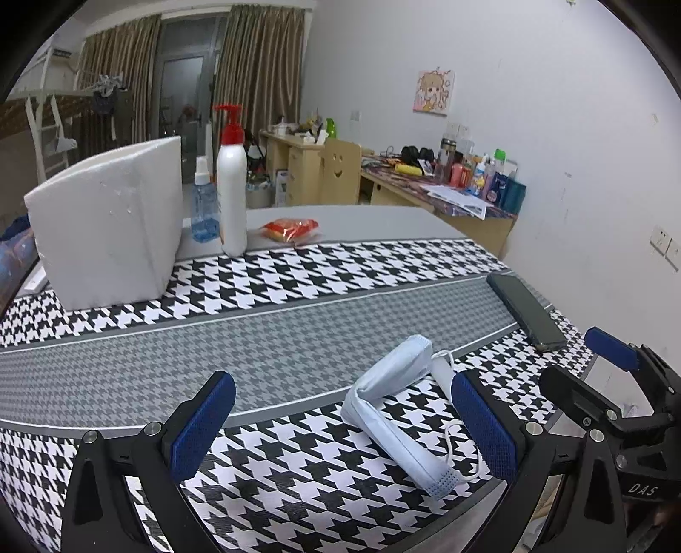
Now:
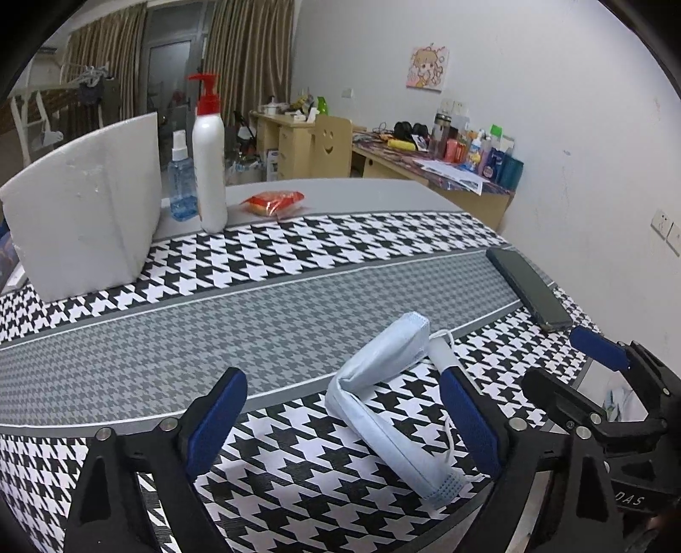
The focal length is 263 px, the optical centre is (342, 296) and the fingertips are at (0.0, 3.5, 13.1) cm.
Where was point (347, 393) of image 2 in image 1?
[363, 401]
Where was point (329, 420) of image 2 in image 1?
[344, 426]
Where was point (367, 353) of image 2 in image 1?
[378, 369]
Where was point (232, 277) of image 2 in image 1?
[254, 299]
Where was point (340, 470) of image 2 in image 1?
[354, 469]
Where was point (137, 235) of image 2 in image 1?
[164, 256]
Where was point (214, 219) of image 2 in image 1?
[236, 244]
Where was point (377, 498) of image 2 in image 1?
[385, 494]
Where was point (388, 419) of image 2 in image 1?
[396, 426]
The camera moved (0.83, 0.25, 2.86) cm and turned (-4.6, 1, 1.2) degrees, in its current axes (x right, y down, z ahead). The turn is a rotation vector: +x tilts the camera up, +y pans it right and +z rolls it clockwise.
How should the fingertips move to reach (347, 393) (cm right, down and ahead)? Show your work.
Same point in image 1: (363, 401)
Lens distortion: too large to triangulate
Depth ≈ 12.0 cm
Right of the camera ≈ 0.2 cm
Down from the camera ≈ 4.7 cm
Offset = (right, down, depth) - fingertips = (0.2, 4.7, 12.0) - (0.0, 3.5, 13.1) = (0.2, 1.2, -1.1) cm
Would the fingertips close on that exact spot? yes
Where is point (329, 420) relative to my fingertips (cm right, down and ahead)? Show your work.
Same point in image 1: (344, 426)
Lens distortion: too large to triangulate
Depth ≈ 15.3 cm
Right of the camera ≈ -0.8 cm
Down from the camera ≈ 7.9 cm
Offset = (right, down, depth) - fingertips = (-0.8, 7.9, 15.3) - (0.0, 3.5, 13.1) = (-0.8, 4.4, 2.2) cm
Would the fingertips close on that exact spot? no
